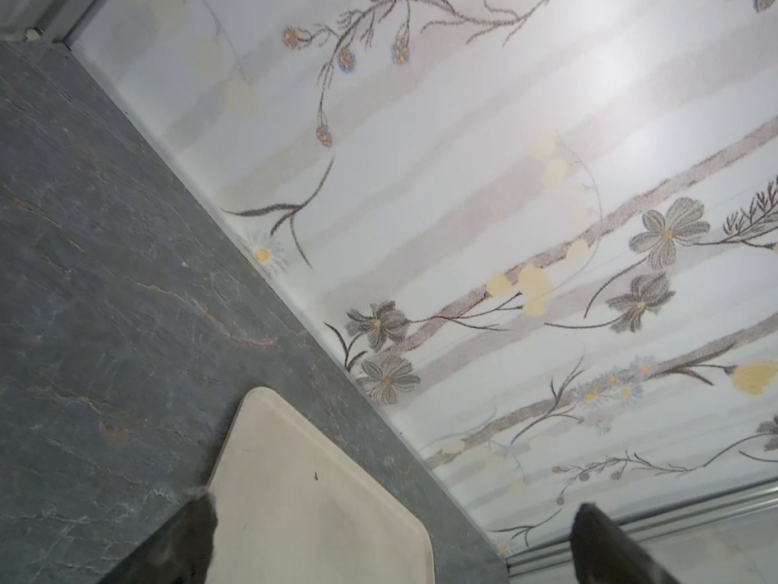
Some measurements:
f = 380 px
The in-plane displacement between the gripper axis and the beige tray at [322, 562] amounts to 7 cm to the left and 30 cm down.
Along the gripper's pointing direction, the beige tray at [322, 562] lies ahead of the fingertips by 16 cm.
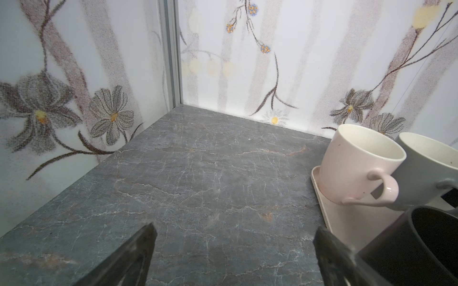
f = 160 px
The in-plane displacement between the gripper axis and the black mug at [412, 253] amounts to 14 cm to the right and 4 cm down.
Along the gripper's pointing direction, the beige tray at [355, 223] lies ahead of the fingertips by 9 cm.
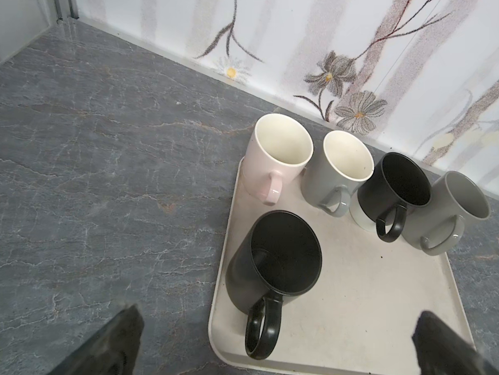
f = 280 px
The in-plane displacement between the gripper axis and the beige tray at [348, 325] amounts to 9 cm to the right and 24 cm down.
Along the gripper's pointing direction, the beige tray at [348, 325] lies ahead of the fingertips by 16 cm.
